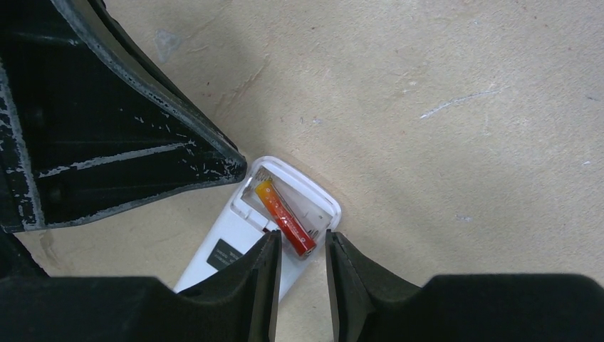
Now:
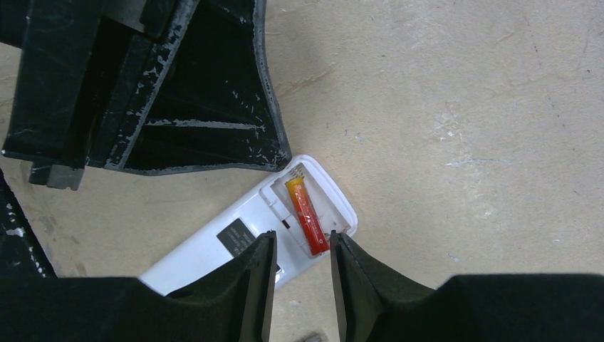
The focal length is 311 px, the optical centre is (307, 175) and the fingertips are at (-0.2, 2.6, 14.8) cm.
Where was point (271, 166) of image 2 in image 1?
[227, 178]
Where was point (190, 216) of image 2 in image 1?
[187, 249]
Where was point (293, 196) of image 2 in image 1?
[265, 201]
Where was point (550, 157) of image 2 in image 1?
[543, 68]
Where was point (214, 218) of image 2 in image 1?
[200, 244]
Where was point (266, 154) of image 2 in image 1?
[214, 168]
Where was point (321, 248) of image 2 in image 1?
[305, 247]
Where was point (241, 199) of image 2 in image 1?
[218, 219]
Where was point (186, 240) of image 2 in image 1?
[184, 272]
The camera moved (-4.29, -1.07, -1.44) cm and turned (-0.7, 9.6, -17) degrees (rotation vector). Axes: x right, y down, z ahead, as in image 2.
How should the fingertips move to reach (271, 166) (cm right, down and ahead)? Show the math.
Match in image 1: (227, 178)
Lens distortion: small
With the camera's turn undone = (227, 178) rotated by (0.7, -9.6, 17) degrees = (173, 141)
Parallax in x = 173 - 271 = -98 px
Pixels from centre = 173 - 307 = -134 px
Depth = (focal length * move right - pixels from centre * move ahead) / parallax = (311 * (-4.29) - (-134) * (-1.44)) / (-98) = (-1334.19 - 192.96) / (-98) = -1527.15 / (-98) = 15.6 cm
Right of the camera = (x - centre x) * depth / focal length = (271 - 307) * 15.6 / 311 = -1.8 cm
Down from the camera = (y - centre y) * depth / focal length = (166 - 175) * 15.6 / 311 = -0.5 cm
From the fingertips = (right, down, depth) - fingertips = (-1.8, -0.5, 15.6) - (-0.2, 2.6, 14.8) = (-1.6, -3.1, 0.8) cm
Would the fingertips close on that exact spot? no
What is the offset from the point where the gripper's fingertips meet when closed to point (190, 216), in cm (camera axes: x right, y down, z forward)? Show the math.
Match in image 1: (187, 249)
Lens distortion: small
With the camera's turn undone = (187, 249) rotated by (0.7, -9.6, 17) degrees = (105, 202)
Parallax in x = 105 - 190 = -85 px
Pixels from centre = 105 - 307 = -202 px
Depth = (focal length * move right - pixels from centre * move ahead) / parallax = (311 * (-4.29) - (-202) * (-1.44)) / (-85) = (-1334.19 - 290.88) / (-85) = -1625.07 / (-85) = 19.1 cm
Right of the camera = (x - centre x) * depth / focal length = (190 - 307) * 19.1 / 311 = -7.2 cm
Down from the camera = (y - centre y) * depth / focal length = (216 - 175) * 19.1 / 311 = 2.5 cm
From the fingertips = (right, down, depth) - fingertips = (-7.2, 2.5, 19.1) - (-0.2, 2.6, 14.8) = (-7.0, -0.1, 4.3) cm
Would the fingertips close on that exact spot? no
